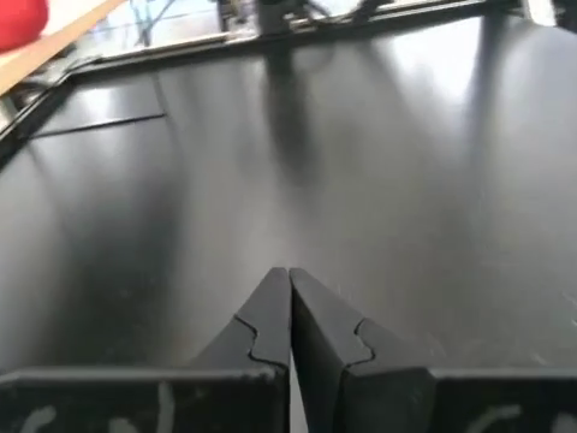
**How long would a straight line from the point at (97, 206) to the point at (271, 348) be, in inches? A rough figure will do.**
13

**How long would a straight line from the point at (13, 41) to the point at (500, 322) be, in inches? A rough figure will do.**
13

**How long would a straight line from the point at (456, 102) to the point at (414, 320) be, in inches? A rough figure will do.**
11

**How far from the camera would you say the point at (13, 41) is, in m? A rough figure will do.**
0.22

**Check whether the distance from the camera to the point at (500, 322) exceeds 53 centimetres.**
no

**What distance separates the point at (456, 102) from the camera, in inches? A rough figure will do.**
16

